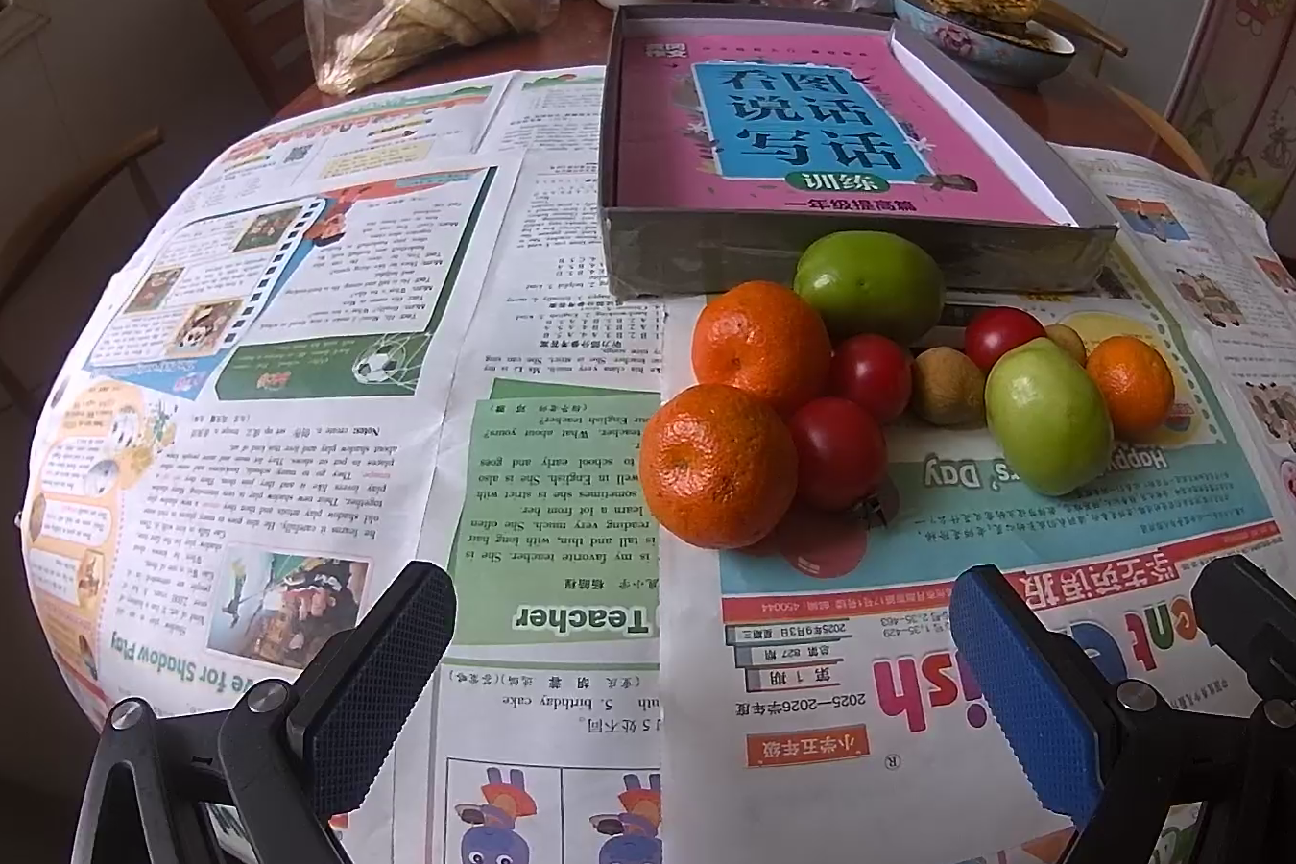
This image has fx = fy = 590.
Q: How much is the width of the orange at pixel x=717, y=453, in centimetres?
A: About 3.9 cm.
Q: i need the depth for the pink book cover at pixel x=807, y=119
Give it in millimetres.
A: About 309 mm.
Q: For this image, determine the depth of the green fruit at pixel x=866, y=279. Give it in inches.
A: About 7.1 in.
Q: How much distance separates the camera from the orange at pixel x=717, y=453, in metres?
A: About 0.140 m.
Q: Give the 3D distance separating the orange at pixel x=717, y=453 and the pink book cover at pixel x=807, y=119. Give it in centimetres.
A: About 24.8 cm.
